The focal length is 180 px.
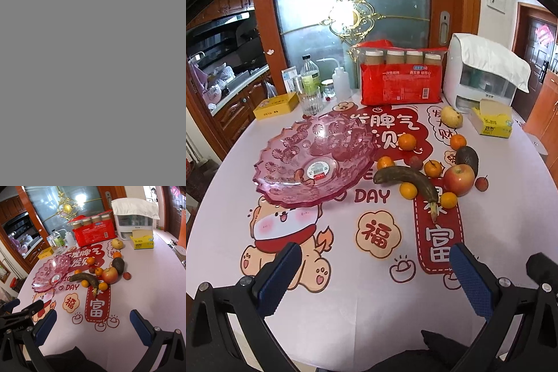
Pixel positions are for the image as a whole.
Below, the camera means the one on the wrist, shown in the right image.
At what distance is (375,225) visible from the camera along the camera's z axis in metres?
0.32

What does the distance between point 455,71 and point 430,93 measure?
12.6 cm

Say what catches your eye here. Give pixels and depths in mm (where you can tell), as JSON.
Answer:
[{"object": "blackened banana", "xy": [407, 180], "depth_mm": 336}, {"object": "red apple", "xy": [459, 180], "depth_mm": 311}, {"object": "avocado", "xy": [467, 159], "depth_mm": 350}, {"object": "table", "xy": [517, 229], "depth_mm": 284}, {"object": "pear", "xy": [451, 116], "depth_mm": 446}, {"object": "pink glass bowl", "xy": [288, 160]}]

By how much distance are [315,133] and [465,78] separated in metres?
0.49

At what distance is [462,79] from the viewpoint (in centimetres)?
43.2

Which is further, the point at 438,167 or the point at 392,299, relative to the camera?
the point at 438,167

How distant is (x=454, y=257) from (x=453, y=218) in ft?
0.79

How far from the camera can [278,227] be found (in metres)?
0.32

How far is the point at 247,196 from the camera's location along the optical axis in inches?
14.51

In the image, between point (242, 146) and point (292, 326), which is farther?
point (242, 146)

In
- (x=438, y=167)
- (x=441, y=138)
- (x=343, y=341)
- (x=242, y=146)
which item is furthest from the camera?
(x=242, y=146)

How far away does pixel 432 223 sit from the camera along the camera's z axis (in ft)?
1.02

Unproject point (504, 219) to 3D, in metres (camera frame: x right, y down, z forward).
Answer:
(0.290, 0.071, 0.301)

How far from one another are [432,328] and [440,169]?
0.31 meters

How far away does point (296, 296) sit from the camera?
0.784ft

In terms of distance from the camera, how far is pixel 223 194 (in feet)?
1.24

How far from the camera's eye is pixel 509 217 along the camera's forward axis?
30.2 cm

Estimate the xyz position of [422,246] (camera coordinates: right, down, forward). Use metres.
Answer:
(0.089, 0.105, 0.288)
